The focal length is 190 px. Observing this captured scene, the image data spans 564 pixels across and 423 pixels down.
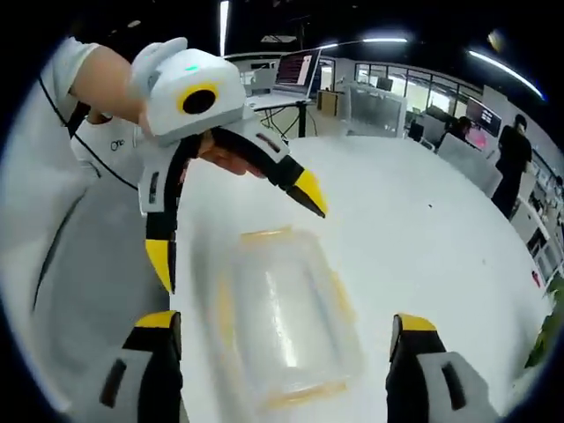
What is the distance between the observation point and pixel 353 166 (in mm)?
488

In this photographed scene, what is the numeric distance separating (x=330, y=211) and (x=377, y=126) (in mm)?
1096

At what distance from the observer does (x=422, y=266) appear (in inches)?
9.74

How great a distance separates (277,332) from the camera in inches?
7.64

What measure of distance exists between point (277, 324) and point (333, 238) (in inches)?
6.53

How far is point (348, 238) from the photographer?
298 mm

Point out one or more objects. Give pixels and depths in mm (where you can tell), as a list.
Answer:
- standing person (511, 159)
- monitor (295, 75): 633 mm
- container (282, 313): 213 mm

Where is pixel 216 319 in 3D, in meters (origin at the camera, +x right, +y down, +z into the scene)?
(-0.084, 0.123, 0.203)

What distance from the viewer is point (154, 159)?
0.123 meters

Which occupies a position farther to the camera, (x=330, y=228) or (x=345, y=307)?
(x=330, y=228)

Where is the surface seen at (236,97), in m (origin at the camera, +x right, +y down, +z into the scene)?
(-0.035, -0.096, 0.115)

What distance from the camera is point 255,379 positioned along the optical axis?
0.151 metres

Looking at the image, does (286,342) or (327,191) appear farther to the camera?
(327,191)

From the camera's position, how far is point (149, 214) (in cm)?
12.4

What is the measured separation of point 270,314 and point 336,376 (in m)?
0.115

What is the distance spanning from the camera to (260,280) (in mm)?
246

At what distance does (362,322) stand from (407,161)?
618 mm

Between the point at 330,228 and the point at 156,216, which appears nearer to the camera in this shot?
the point at 156,216
